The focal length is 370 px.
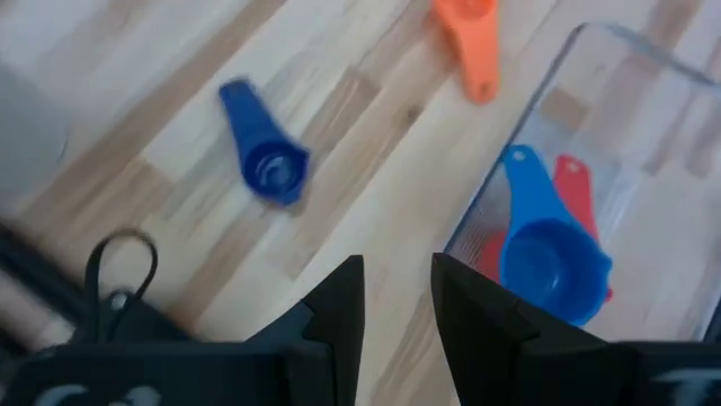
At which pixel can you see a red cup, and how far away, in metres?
[580, 203], 0.284 metres

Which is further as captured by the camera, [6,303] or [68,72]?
[68,72]

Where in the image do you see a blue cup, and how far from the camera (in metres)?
(545, 254), 0.307 metres

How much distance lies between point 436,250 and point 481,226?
48 millimetres

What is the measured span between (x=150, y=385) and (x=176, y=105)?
1.126 feet

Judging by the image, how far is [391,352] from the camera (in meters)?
0.294

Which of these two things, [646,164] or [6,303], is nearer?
[6,303]

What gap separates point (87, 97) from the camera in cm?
32.0

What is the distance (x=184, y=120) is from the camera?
0.323 meters

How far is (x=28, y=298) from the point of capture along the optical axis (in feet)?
0.910

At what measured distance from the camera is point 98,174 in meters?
0.306

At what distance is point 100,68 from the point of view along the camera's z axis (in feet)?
1.073

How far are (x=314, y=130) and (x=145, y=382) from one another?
310mm

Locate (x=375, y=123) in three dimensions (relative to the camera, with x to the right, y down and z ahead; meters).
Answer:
(0.011, -0.077, 0.339)

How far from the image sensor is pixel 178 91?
0.329 metres

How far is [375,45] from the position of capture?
0.358 metres

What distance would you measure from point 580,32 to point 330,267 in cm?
35.9

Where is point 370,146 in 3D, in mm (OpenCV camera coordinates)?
(6, -56, 334)

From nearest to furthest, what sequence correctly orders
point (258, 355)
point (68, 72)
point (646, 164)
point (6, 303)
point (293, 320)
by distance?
1. point (258, 355)
2. point (293, 320)
3. point (6, 303)
4. point (68, 72)
5. point (646, 164)
